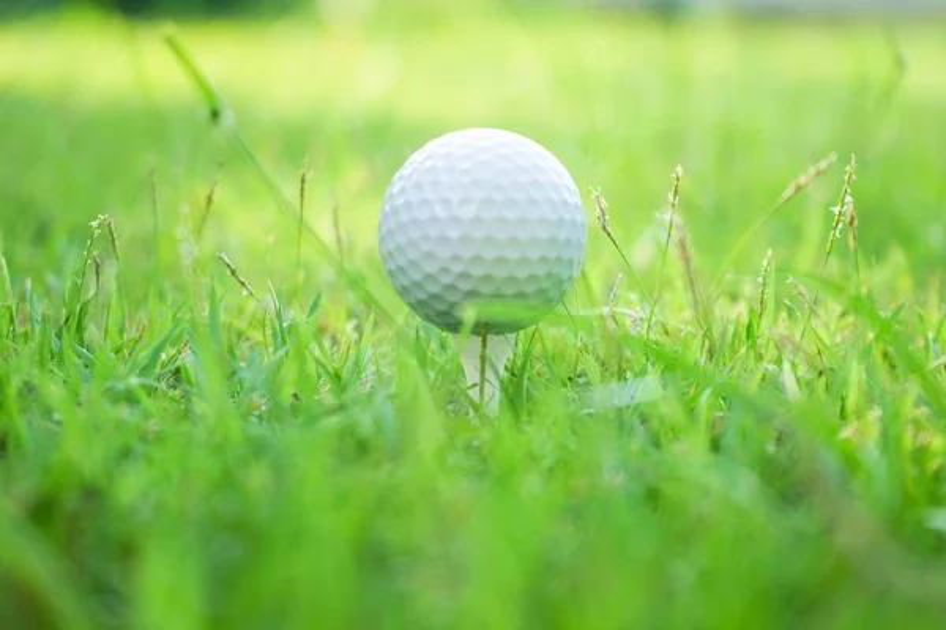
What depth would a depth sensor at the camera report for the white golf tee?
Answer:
I'd say 0.340 meters.
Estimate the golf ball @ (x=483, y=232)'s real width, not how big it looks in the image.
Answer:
Close to 0.043 meters.
